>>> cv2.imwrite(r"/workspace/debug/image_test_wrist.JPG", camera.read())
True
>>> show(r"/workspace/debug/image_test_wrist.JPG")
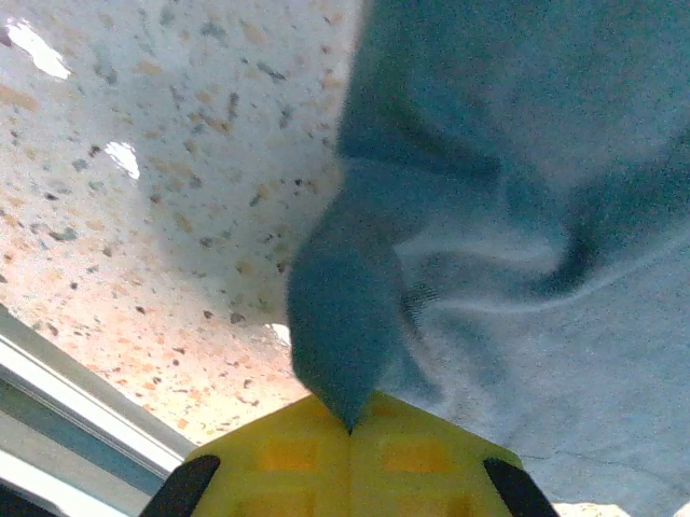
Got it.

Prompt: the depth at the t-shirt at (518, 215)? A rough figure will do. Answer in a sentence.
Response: I'd estimate 9 cm.

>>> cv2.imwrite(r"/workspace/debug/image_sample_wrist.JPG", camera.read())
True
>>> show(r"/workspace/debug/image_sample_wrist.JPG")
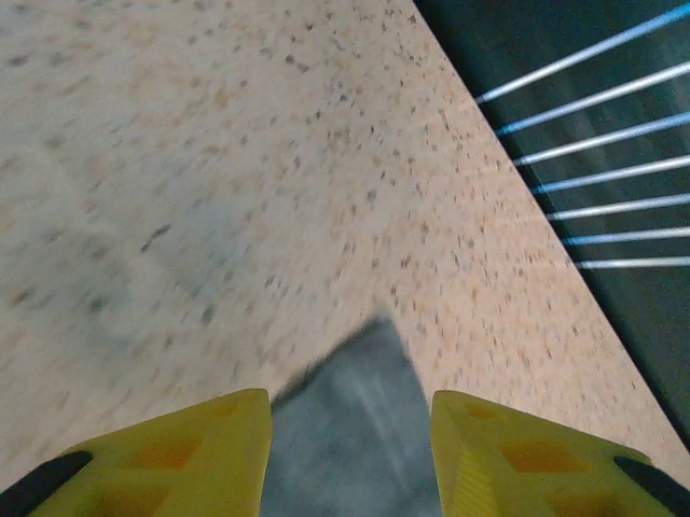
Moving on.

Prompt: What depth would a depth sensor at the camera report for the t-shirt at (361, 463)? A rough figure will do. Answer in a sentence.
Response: The camera is 14 cm from the t-shirt at (361, 463).

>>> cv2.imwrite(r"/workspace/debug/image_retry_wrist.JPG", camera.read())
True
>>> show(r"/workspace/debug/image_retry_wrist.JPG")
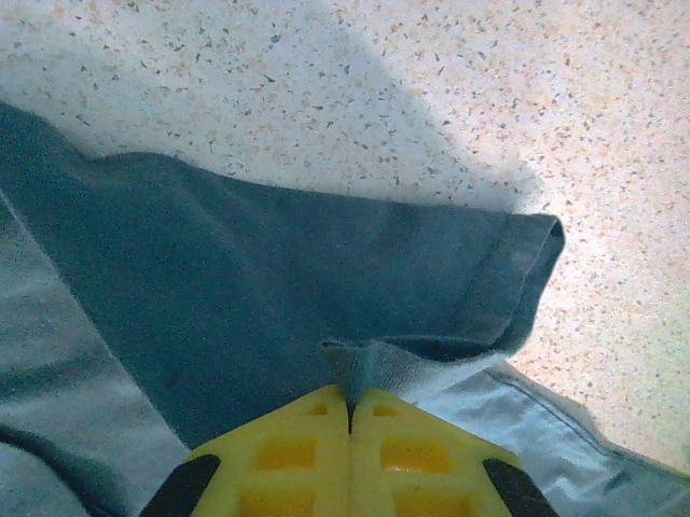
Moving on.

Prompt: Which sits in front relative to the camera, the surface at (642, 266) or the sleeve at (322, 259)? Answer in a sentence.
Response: It looks like the sleeve at (322, 259) is nearer.

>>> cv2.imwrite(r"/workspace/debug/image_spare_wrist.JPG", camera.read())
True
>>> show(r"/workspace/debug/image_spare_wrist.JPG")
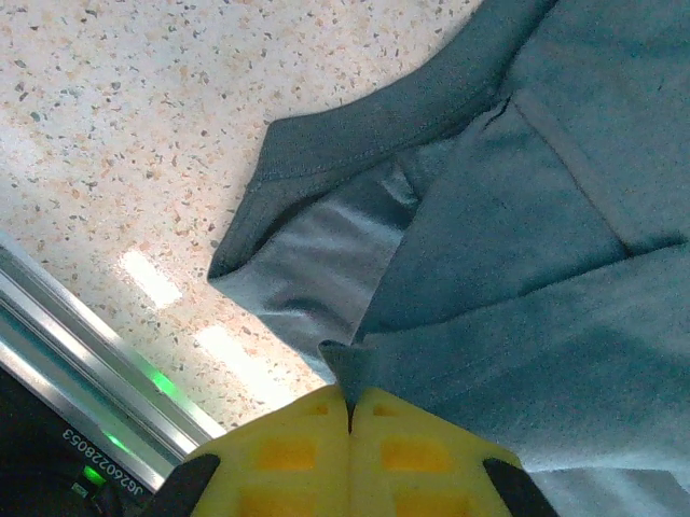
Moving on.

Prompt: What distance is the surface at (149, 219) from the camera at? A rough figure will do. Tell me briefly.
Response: Close to 18 cm.

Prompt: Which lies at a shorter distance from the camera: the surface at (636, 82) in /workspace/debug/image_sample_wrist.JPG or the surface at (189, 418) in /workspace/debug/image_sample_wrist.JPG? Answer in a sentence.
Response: The surface at (189, 418) in /workspace/debug/image_sample_wrist.JPG is nearer.

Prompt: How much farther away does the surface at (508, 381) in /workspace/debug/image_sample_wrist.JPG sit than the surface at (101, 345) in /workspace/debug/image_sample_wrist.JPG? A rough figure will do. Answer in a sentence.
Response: It's 9 cm deeper.

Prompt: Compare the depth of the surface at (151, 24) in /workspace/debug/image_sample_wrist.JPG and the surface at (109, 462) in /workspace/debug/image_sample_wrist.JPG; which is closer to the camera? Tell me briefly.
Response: Looks like the surface at (109, 462) in /workspace/debug/image_sample_wrist.JPG.

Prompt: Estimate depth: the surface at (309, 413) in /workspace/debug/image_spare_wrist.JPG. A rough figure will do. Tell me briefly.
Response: Somewhere near 8 cm.

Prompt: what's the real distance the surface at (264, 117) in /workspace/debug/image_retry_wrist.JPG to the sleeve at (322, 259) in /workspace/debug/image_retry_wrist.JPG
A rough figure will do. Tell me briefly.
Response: Straight line: 7 cm.

